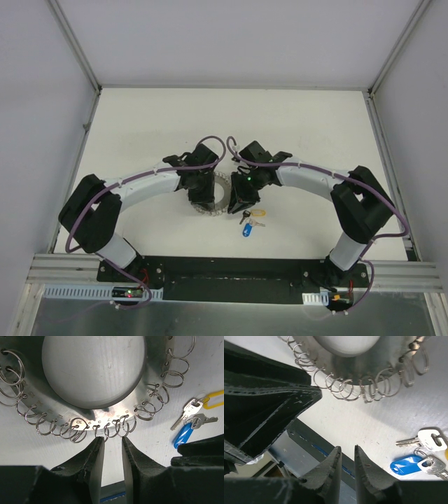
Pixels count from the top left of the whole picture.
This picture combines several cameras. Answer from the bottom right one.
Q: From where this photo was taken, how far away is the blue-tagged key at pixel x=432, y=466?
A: 6.6 inches
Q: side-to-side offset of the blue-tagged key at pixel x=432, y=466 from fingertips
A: right by 3.5 inches
